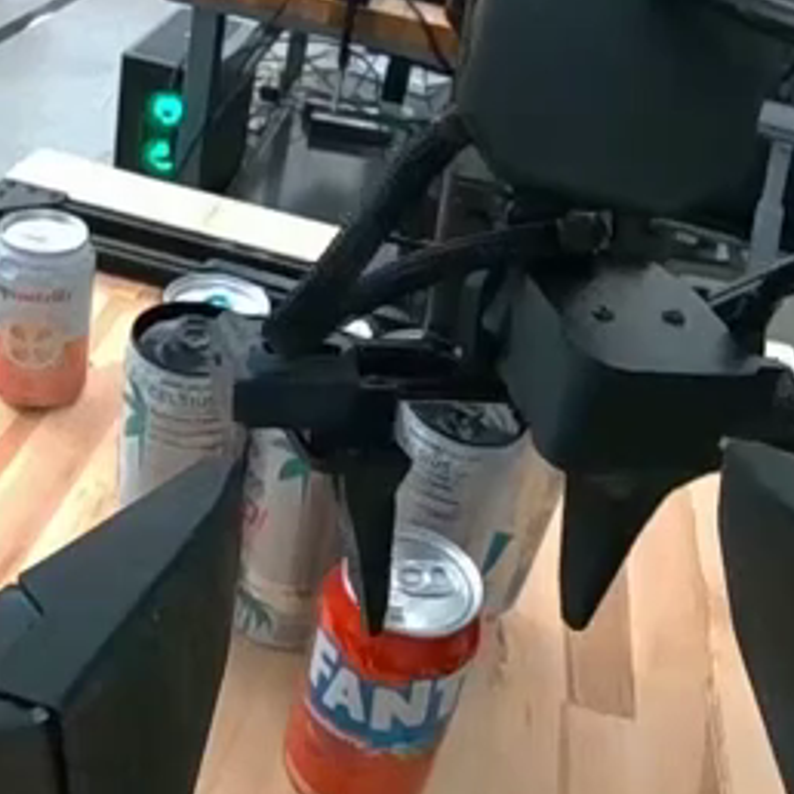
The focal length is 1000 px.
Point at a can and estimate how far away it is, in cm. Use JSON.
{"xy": [383, 678], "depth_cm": 36.6}
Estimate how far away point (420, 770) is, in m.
0.409
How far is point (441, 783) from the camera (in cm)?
47.3
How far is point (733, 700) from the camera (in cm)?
57.8
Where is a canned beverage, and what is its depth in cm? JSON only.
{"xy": [41, 247], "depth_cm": 61.3}
